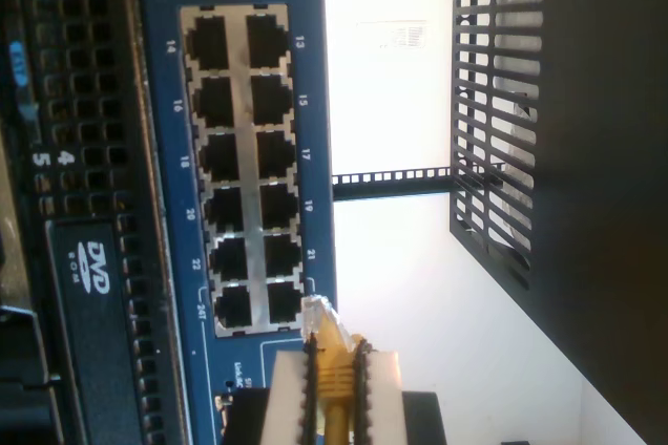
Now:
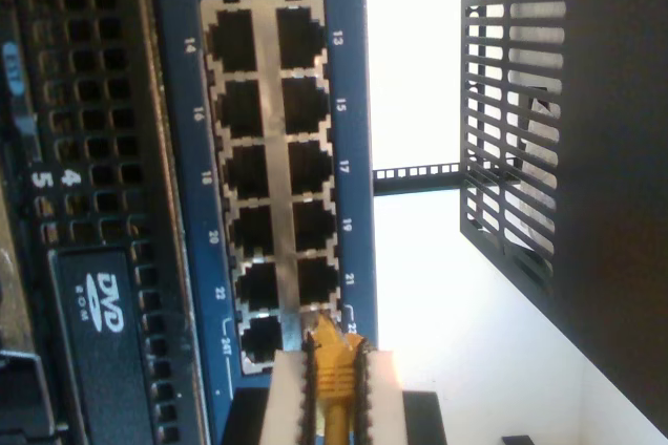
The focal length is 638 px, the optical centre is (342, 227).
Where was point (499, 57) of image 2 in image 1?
[485, 63]
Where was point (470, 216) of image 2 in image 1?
[459, 217]
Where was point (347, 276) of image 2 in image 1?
[308, 252]
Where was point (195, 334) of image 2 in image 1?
[174, 299]
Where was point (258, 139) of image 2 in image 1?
[230, 128]
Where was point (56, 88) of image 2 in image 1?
[55, 81]
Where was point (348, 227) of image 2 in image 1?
[309, 208]
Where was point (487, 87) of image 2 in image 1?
[476, 93]
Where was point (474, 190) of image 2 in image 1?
[464, 193]
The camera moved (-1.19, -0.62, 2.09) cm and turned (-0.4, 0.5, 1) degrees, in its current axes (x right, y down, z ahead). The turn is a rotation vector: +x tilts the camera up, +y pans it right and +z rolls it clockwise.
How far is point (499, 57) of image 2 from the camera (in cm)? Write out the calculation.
In image 1: (485, 63)
Lens distortion: small
Corrected for the turn = (485, 63) rotated by (0.4, -0.5, -1) degrees = (477, 56)
Shift in x = 477 - 499 = -22 px
Pixels from centre = 477 - 342 = 135 px
Depth = (focal length · move right - pixels from centre · move ahead) / shift = (638 · (-1.19) - 135 · 2.09) / (-22) = (-759.22 - 282.15) / (-22) = -1041.37 / (-22) = 47.3 cm
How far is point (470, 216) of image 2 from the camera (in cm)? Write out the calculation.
In image 1: (459, 217)
Lens distortion: small
Corrected for the turn = (459, 217) rotated by (0.4, -0.5, -1) degrees = (453, 211)
Shift in x = 453 - 470 = -17 px
Pixels from centre = 453 - 342 = 111 px
Depth = (focal length · move right - pixels from centre · move ahead) / shift = (638 · (-1.19) - 111 · 2.09) / (-17) = (-759.22 - 231.99) / (-17) = -991.21 / (-17) = 58.3 cm
